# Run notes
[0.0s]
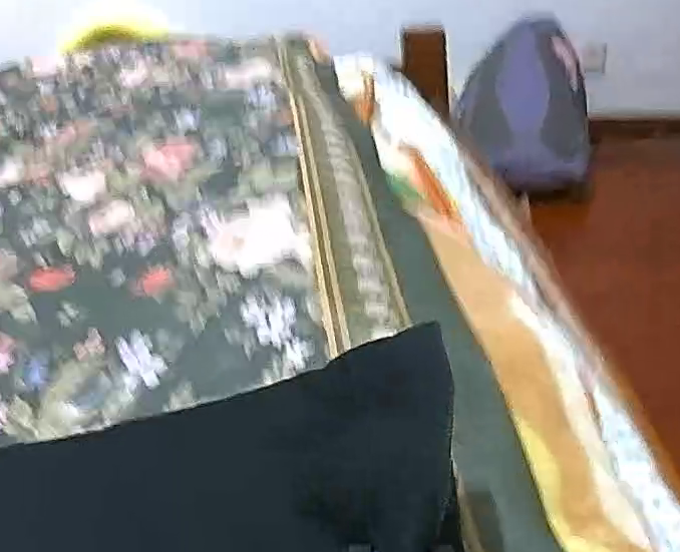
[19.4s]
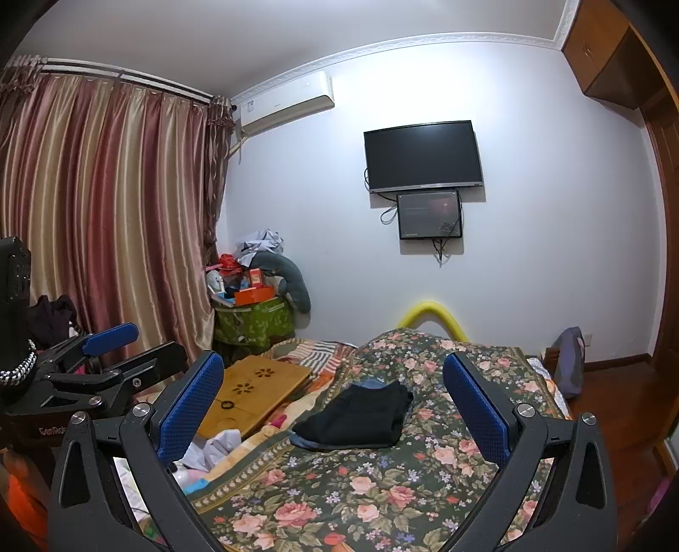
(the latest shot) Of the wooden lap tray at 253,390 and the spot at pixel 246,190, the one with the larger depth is the spot at pixel 246,190.
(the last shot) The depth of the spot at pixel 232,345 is 73.7 inches.
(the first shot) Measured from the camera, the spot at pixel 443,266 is 12.6 inches away.
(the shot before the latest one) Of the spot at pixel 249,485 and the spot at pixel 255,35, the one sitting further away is the spot at pixel 255,35.
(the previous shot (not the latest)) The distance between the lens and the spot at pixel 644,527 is 8.2 inches.
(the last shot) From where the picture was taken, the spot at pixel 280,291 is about 72.0 inches away.
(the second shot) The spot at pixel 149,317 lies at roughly 52.9 inches from the camera.
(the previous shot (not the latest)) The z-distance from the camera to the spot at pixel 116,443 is 7.8 inches.
